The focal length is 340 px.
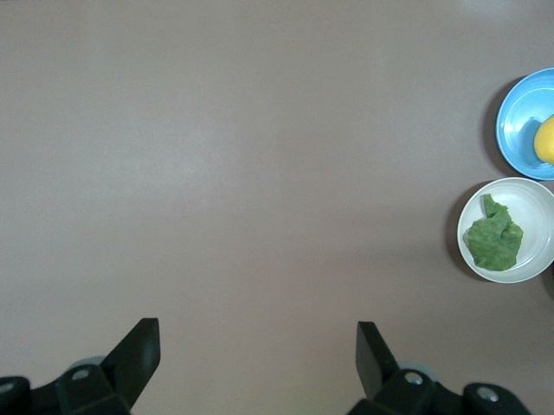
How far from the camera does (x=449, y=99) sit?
62.0cm

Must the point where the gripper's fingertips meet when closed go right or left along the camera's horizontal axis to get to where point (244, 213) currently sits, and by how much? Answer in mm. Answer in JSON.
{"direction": "left", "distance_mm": 57}

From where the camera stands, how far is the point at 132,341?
128 millimetres

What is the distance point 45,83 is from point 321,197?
565 millimetres

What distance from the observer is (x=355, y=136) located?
24.74 inches

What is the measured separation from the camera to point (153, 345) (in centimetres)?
14.5

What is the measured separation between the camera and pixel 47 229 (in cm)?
65.5

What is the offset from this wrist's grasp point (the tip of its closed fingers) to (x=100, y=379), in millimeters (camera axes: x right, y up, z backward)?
(-46, 10, 60)

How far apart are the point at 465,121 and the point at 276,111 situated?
353 millimetres

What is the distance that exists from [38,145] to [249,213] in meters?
0.427

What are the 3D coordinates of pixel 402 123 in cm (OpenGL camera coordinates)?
(22.9, 16.5, -62.5)

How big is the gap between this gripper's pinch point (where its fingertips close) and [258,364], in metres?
0.567

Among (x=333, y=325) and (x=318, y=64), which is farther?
(x=333, y=325)

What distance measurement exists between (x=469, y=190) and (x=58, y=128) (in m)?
0.793

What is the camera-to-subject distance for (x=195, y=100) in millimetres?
627

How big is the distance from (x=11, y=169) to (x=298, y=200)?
21.97 inches

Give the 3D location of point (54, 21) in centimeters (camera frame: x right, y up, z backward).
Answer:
(-41.7, 35.3, -61.8)

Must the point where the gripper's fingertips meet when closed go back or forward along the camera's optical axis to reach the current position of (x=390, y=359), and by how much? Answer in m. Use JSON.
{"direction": "back", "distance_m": 0.047}

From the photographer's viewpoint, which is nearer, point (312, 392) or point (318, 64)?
point (318, 64)

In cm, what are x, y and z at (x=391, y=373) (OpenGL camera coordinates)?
(3.8, -5.5, -11.2)

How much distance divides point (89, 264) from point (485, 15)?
88.3cm

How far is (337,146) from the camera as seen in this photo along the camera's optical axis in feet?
2.069

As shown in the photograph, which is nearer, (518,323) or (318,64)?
(318,64)

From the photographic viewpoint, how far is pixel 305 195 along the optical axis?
0.640 meters

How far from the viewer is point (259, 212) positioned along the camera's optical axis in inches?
25.36
